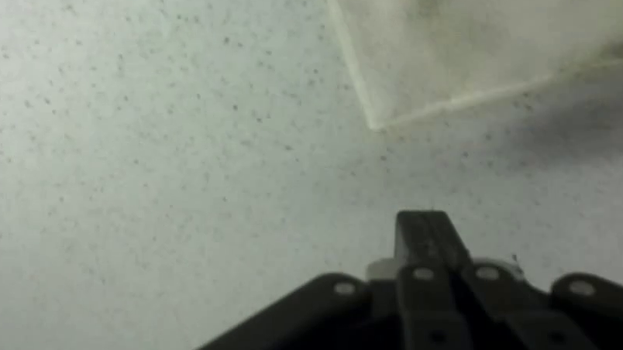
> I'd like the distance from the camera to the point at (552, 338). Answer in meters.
0.097
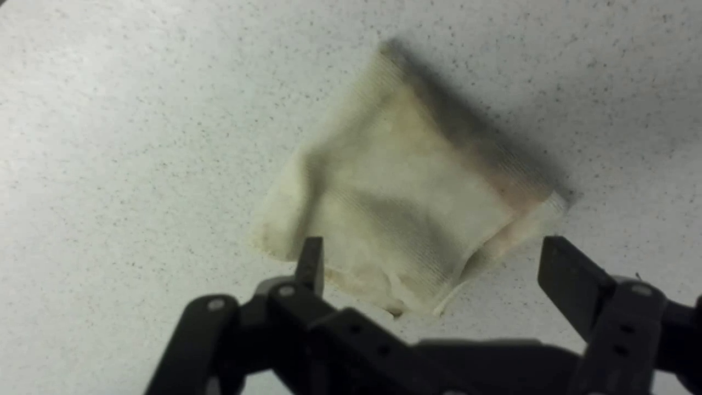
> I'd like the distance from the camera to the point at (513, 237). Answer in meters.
0.266
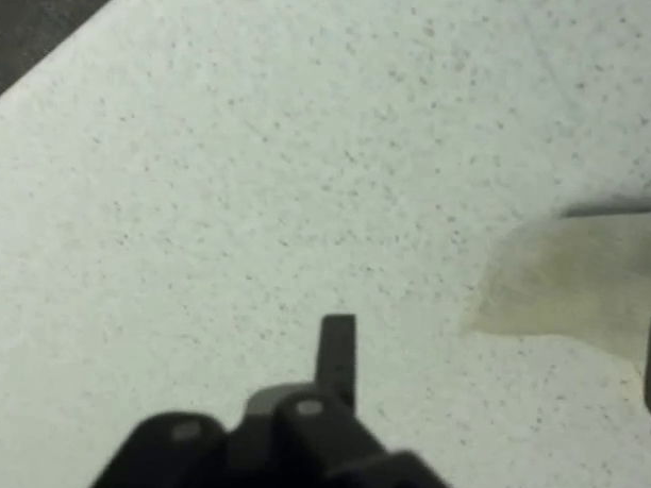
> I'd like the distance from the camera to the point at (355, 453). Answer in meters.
0.110
